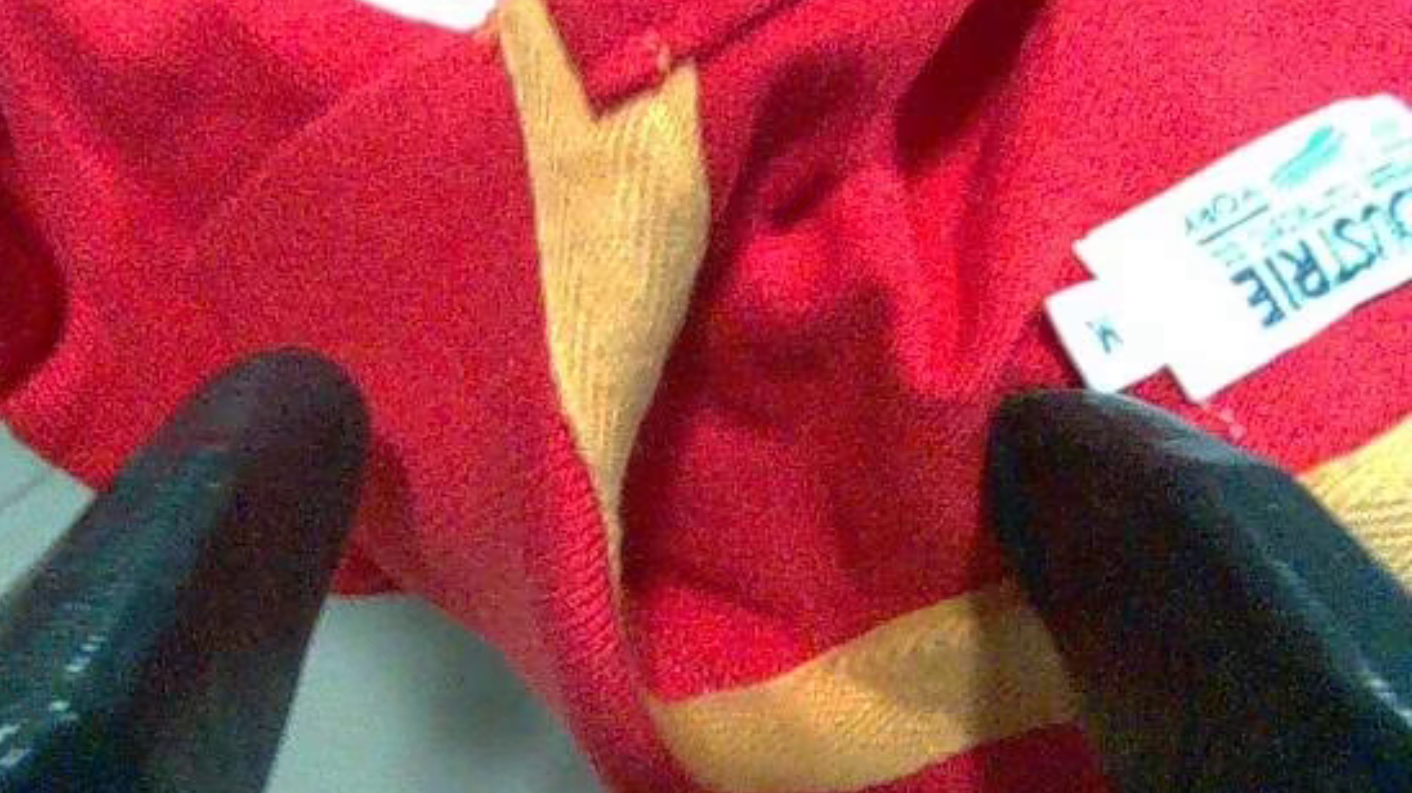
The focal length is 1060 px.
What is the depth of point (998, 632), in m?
0.10
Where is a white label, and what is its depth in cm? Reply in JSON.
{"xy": [1271, 233], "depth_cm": 10.3}
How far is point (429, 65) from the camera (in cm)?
10.7
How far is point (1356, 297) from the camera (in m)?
0.10
